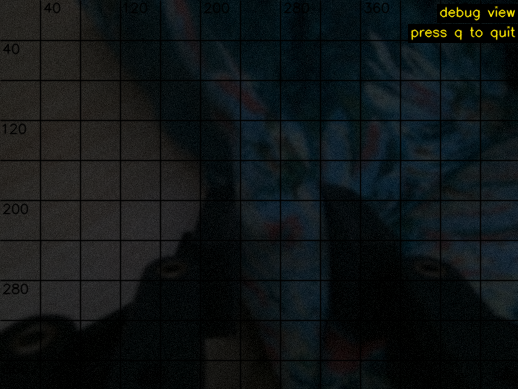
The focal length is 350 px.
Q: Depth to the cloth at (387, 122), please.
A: 0.117 m
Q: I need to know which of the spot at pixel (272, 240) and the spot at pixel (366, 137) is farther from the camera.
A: the spot at pixel (366, 137)
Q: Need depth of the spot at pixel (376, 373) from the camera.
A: 0.074 m
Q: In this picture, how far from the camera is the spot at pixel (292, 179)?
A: 0.080 m
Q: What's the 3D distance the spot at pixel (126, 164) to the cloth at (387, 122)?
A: 0.090 m
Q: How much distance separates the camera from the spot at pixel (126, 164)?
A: 0.124 m
